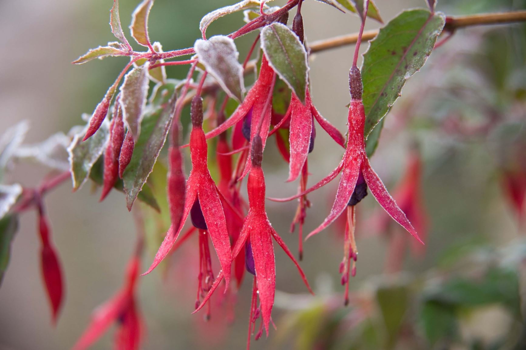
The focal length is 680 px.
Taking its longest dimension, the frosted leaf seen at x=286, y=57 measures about 17 mm.
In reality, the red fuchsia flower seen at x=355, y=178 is 22 mm wide.
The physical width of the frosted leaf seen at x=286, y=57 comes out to 8 mm.
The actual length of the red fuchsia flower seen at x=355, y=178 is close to 63 mm.
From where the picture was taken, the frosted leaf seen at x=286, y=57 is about 136 mm away.
